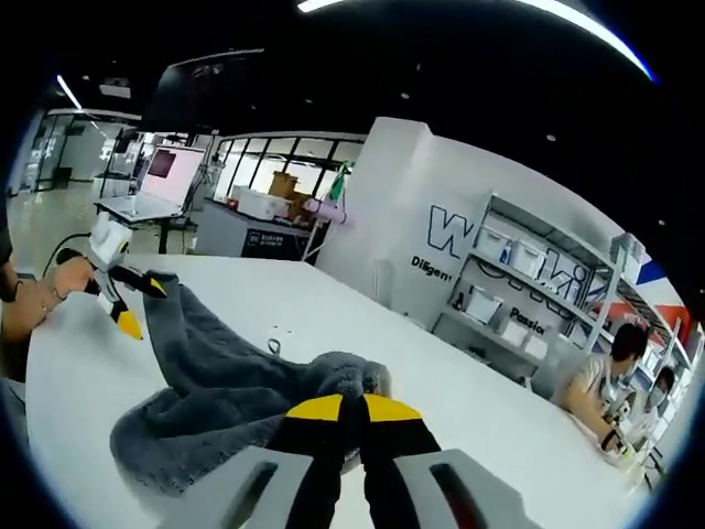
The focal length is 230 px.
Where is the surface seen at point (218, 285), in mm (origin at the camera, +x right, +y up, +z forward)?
(-394, -9, 601)

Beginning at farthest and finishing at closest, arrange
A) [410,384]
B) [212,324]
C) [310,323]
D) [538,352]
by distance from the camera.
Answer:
[538,352] > [310,323] > [410,384] > [212,324]

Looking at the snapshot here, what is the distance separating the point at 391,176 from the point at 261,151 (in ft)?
13.255

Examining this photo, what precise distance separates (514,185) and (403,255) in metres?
1.698

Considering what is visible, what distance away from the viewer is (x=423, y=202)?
2.690 meters

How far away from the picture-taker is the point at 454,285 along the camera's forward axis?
7.078 feet

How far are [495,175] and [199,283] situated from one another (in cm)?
303.0

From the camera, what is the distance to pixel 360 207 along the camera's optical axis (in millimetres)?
3055

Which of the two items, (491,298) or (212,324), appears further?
(491,298)

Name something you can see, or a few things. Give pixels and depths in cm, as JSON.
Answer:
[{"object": "table", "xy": [463, 397], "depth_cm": 52.7}]

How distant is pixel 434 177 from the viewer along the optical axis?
2.621m

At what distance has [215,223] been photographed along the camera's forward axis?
7.815 feet

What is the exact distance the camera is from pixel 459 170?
2.451 meters

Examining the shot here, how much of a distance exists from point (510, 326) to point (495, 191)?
5.255 feet

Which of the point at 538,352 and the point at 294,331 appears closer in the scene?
the point at 294,331

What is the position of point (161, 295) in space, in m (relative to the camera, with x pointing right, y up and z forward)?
(-0.382, -0.026, 0.347)

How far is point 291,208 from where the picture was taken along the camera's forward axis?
3044 mm

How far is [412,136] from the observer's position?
8.792 feet
